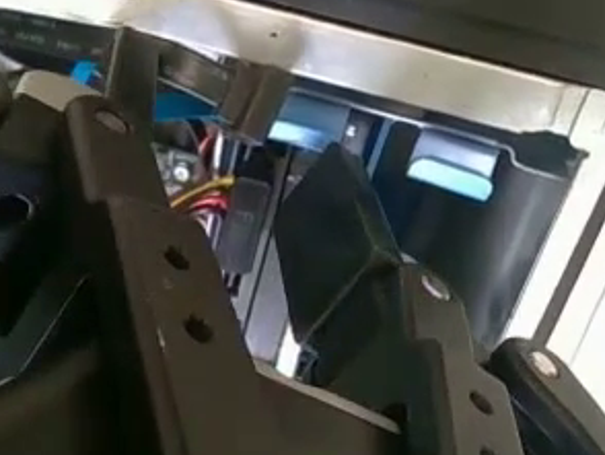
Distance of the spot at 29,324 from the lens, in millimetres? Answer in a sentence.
The spot at 29,324 lies at roughly 92 mm from the camera.

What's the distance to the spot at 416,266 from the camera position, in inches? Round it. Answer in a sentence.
The depth of the spot at 416,266 is 5 in.

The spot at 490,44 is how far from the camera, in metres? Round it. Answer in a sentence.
The spot at 490,44 is at a depth of 0.14 m.

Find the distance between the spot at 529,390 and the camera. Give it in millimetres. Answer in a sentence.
The spot at 529,390 appears at a camera distance of 112 mm.

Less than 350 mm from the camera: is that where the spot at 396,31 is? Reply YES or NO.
YES.

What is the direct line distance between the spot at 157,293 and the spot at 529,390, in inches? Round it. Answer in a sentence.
The spot at 157,293 and the spot at 529,390 are 2 in apart.

